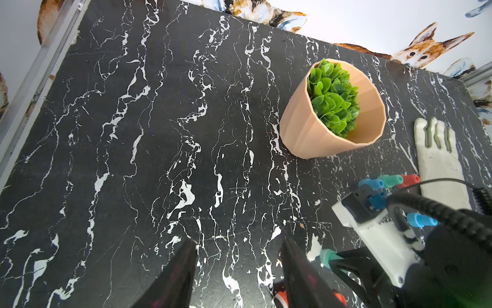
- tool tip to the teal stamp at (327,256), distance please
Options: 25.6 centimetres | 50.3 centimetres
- 25.6 centimetres
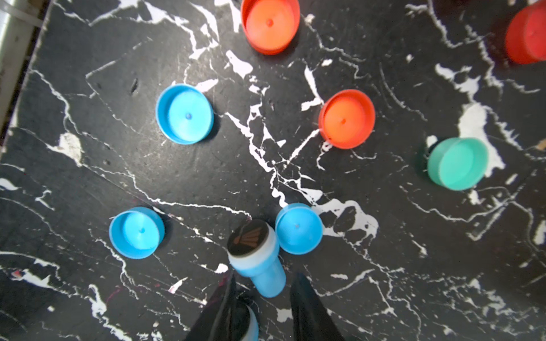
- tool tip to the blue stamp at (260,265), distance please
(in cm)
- 1.5 centimetres.
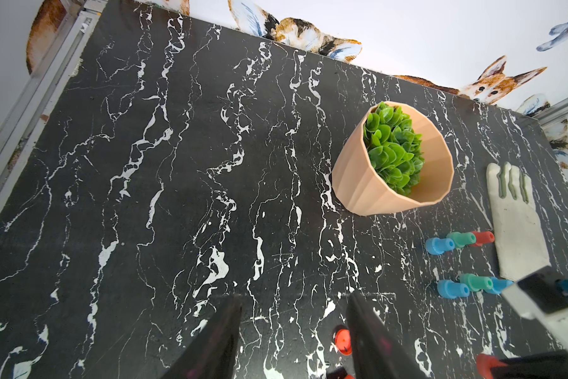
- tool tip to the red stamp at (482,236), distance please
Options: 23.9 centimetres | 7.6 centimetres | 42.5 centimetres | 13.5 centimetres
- 42.5 centimetres
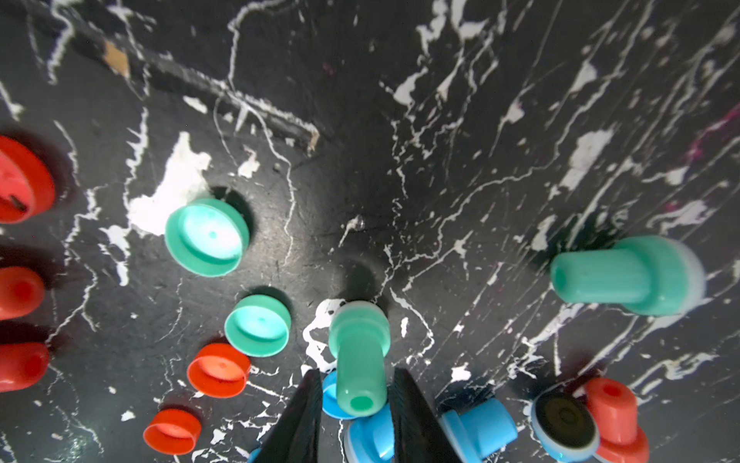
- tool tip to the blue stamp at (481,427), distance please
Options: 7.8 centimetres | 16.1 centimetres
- 7.8 centimetres
